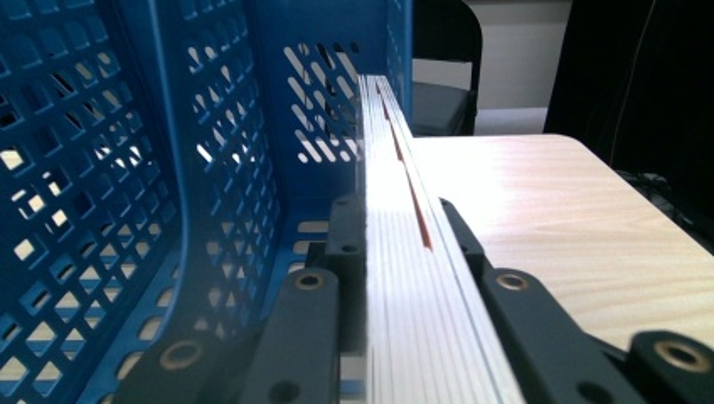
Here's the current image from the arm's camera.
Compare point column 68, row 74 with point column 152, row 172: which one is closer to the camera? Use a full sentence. Of point column 68, row 74 and point column 152, row 172, the lower depth value goes to point column 68, row 74.
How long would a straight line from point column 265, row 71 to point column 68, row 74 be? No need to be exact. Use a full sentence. The estimated distance from point column 68, row 74 to point column 265, row 71 is 11 centimeters.
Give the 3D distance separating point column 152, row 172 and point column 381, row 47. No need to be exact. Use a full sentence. Measured point to point, point column 152, row 172 and point column 381, row 47 are 19 centimeters apart.
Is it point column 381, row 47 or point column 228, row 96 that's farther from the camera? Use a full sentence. From the camera's viewpoint, the farther of point column 381, row 47 and point column 228, row 96 is point column 381, row 47.
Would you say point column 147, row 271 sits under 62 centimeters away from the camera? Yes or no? Yes
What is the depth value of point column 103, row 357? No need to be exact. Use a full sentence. The distance from the camera to point column 103, row 357 comes out to 21 centimeters.
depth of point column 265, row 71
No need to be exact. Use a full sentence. From the lens, point column 265, row 71 is about 25 centimeters away.
